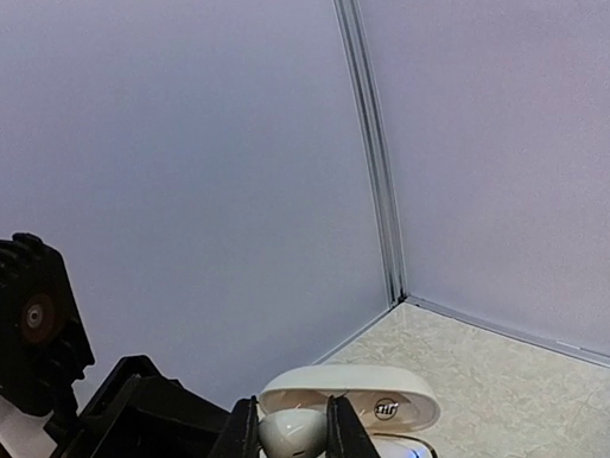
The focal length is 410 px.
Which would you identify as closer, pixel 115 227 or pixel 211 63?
pixel 115 227

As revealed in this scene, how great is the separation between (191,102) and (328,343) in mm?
513

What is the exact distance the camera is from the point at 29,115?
1.309ft

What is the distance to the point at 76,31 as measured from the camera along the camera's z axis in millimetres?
413

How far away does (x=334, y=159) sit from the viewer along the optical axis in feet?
2.34

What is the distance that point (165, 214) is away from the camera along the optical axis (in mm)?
536

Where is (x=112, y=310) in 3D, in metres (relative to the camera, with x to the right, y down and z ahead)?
(-0.263, 0.114, 0.505)

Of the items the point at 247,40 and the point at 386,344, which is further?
the point at 386,344

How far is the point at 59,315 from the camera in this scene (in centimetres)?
10.7

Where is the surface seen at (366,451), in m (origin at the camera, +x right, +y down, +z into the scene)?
(0.012, 0.043, 0.069)

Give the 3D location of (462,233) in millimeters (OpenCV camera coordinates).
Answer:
(280, 9, 685)

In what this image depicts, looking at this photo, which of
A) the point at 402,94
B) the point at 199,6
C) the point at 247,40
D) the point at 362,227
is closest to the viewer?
the point at 199,6

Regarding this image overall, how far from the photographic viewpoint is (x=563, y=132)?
1.552ft

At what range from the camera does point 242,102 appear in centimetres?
58.2

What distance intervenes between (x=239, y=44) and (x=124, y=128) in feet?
0.71

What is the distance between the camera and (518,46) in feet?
1.55

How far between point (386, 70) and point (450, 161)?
19.7 centimetres

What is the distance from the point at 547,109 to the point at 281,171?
0.42 m

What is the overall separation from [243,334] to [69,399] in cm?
54.5

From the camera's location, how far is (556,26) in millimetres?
416

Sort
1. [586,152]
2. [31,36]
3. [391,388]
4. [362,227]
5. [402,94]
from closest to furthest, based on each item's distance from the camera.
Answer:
[391,388] → [31,36] → [586,152] → [402,94] → [362,227]

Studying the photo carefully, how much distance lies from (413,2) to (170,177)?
469 mm

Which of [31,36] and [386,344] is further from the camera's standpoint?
[386,344]
